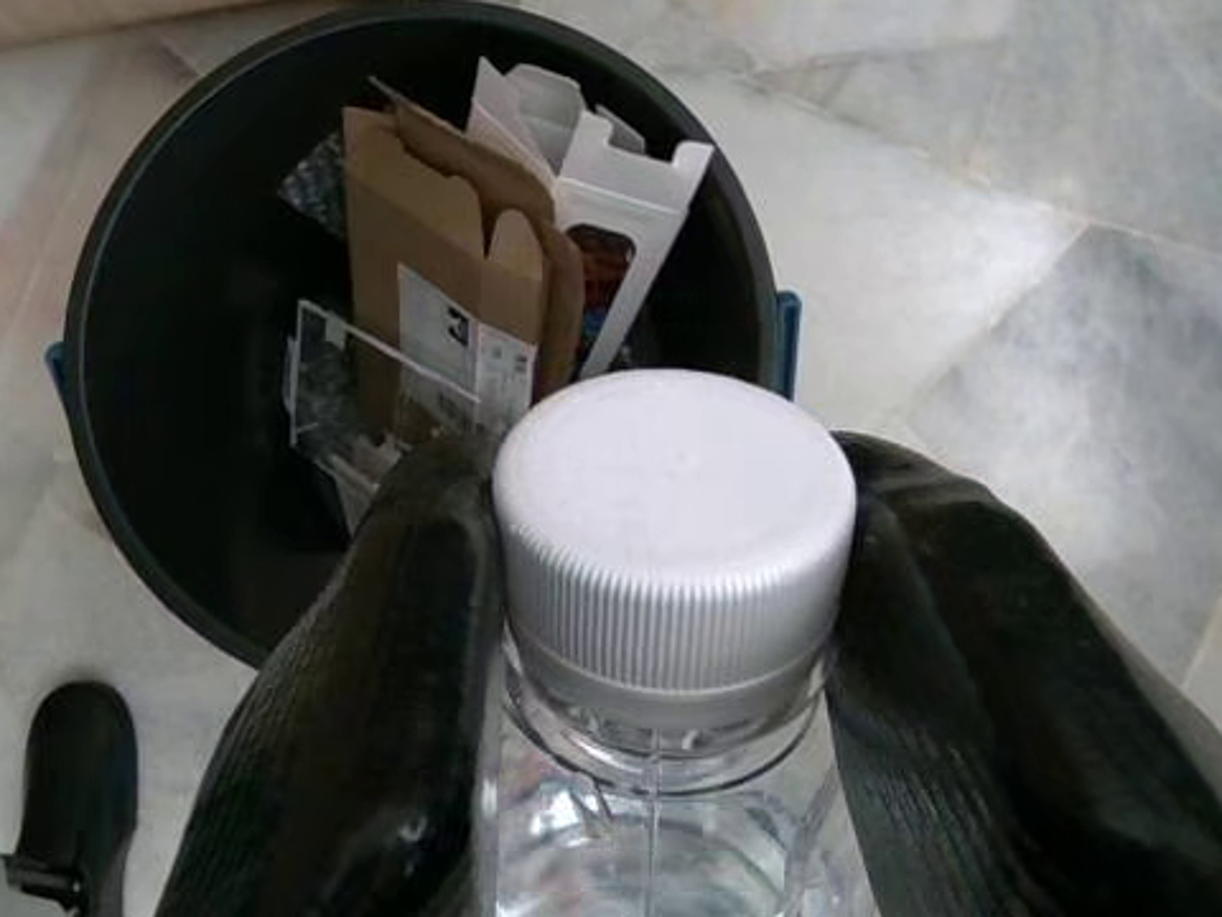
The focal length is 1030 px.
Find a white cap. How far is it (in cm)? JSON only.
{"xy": [678, 505], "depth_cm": 7.9}
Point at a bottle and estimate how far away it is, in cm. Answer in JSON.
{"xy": [683, 874], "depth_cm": 9.9}
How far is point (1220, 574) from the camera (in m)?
0.647
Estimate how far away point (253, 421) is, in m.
0.583
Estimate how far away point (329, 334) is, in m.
0.605
